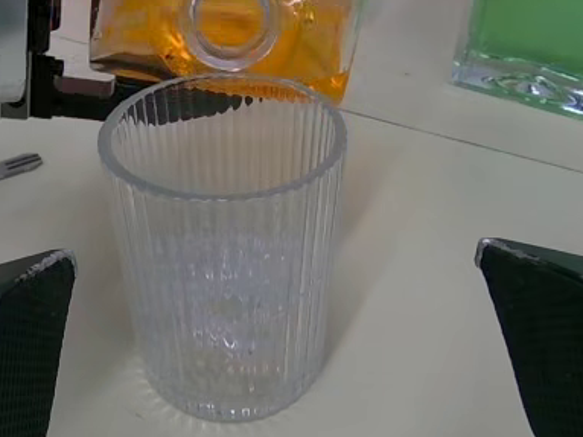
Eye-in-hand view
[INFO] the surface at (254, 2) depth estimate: 7.4 in
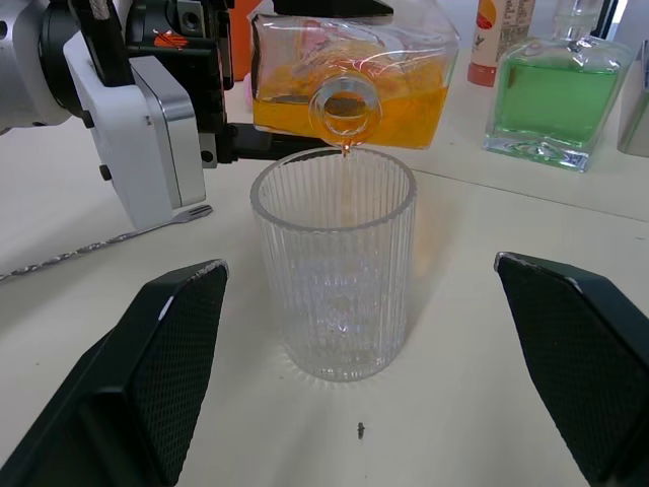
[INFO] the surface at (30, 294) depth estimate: 10.1 in
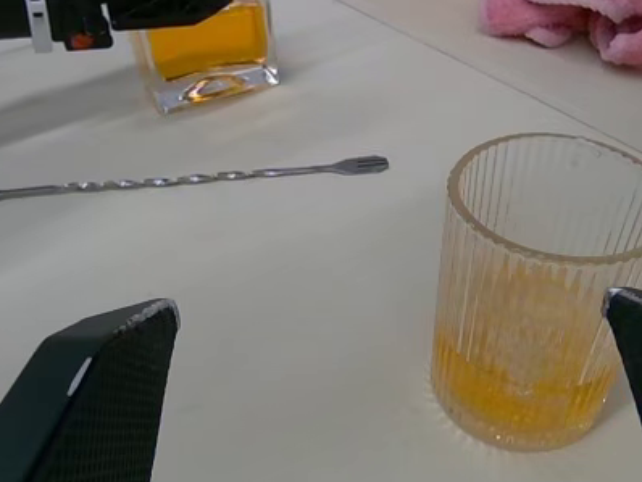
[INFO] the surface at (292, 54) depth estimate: 19.6 in
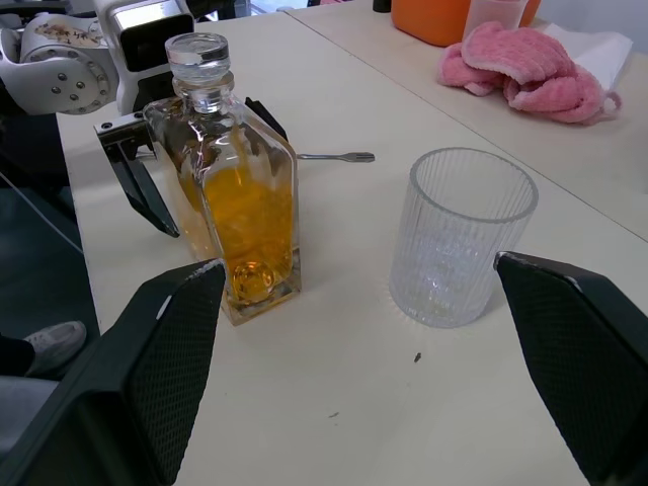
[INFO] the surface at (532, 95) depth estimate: 17.3 in
